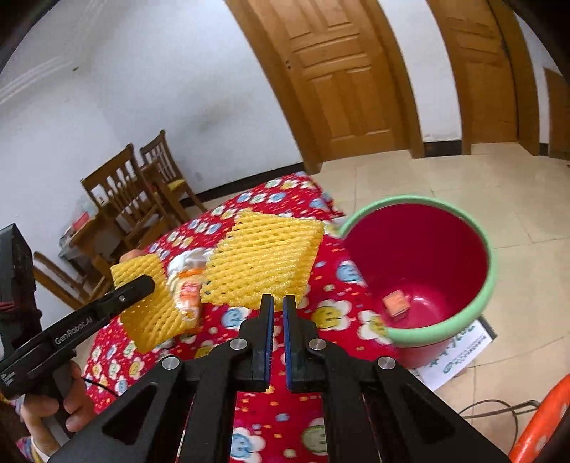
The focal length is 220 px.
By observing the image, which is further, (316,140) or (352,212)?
(316,140)

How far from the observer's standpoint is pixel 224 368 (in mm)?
66

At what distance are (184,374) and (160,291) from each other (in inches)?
5.61

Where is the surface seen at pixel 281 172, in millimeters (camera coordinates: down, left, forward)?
(-620, -15, 1840)

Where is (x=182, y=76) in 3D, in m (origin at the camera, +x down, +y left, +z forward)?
(-1.421, 0.830, 1.330)

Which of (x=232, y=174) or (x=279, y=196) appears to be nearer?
(x=279, y=196)

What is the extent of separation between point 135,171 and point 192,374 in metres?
1.383

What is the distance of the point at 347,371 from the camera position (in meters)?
0.064

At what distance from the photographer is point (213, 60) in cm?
120.5

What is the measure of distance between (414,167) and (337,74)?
90.1 cm

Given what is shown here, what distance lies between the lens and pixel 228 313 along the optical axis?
0.258 metres

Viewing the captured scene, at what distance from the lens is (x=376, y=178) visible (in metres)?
1.364

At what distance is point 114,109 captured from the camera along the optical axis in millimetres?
1620

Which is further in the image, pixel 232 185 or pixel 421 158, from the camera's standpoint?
pixel 232 185

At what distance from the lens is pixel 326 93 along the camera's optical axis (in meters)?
1.411

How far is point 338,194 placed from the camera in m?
1.397

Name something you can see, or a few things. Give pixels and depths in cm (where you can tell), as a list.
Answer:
- red bin [474, 249]
- small orange packet [396, 302]: 40.1 cm

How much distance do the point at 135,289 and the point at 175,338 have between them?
138 millimetres
